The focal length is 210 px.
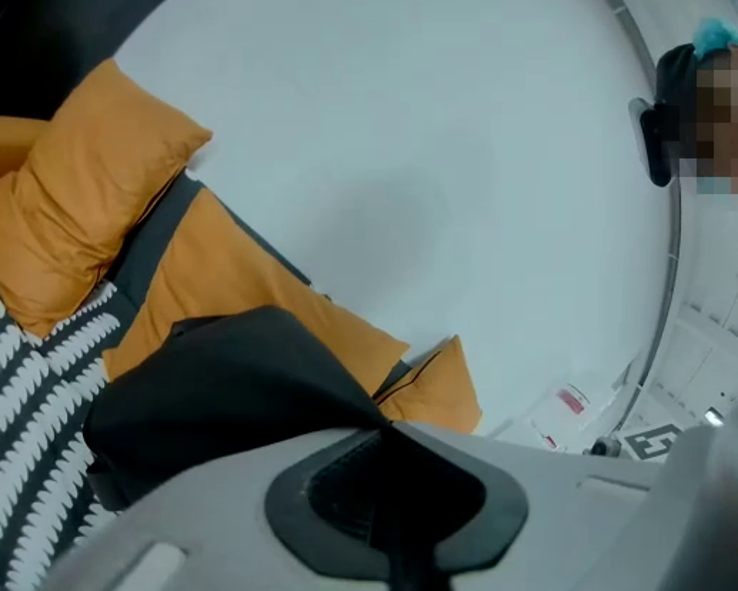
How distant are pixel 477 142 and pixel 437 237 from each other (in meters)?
0.28

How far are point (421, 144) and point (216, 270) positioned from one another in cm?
50.0

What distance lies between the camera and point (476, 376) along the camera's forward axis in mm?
741

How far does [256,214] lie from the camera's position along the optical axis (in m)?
0.45

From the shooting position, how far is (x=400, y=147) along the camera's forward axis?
17.76 inches

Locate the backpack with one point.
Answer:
(224,383)

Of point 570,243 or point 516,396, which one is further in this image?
point 516,396

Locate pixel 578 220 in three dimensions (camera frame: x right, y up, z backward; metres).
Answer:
(0.770, 0.304, -0.584)

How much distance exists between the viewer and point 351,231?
0.50 m

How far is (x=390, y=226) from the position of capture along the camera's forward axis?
51.0 cm

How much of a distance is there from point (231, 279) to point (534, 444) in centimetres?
138.3

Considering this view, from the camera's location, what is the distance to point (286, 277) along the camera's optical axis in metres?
0.37

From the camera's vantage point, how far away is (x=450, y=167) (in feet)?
1.58

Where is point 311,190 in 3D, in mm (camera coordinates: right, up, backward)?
(-127, 233, -456)

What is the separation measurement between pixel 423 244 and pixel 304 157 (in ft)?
1.13

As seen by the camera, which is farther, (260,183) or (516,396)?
(516,396)

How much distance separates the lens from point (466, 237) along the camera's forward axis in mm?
548
